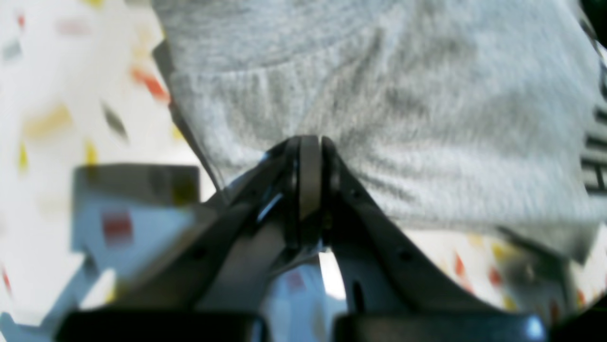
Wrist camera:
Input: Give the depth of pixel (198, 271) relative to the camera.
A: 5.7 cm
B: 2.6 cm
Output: A
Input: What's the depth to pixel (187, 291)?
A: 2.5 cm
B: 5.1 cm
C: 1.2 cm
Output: B
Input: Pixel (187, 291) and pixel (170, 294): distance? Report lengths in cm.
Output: 0.3 cm.
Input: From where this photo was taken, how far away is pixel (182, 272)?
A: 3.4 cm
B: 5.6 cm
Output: B
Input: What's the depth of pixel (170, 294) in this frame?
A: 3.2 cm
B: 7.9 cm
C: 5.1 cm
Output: C
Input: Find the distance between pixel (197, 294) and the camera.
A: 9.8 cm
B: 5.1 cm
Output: B
